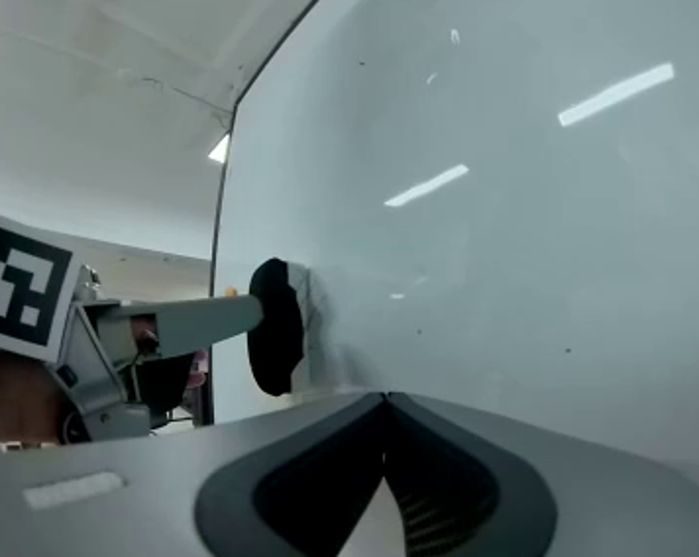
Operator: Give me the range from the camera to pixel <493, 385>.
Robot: The camera is 5.3 in from pixel <493, 385>.
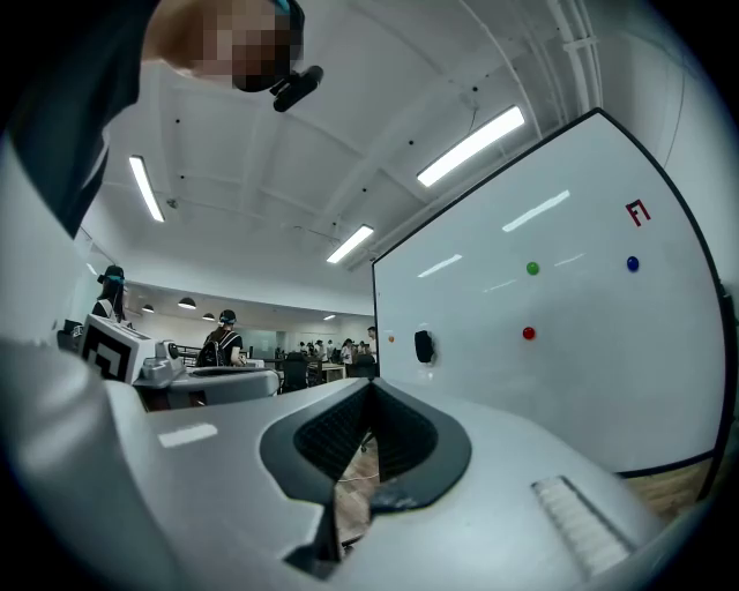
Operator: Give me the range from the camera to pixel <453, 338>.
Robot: The camera is 20.9 in from pixel <453, 338>.
